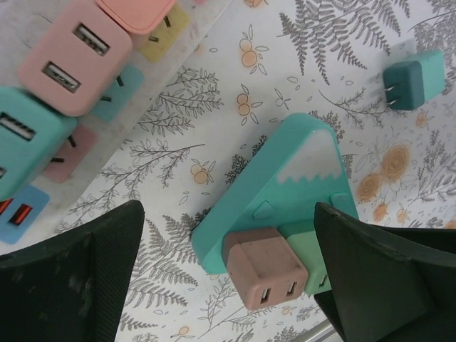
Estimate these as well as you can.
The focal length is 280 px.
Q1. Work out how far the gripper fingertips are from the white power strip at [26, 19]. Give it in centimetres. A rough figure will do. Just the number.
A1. 13

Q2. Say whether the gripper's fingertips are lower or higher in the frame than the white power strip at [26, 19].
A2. lower

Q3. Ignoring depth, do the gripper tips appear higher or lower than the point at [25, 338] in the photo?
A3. higher

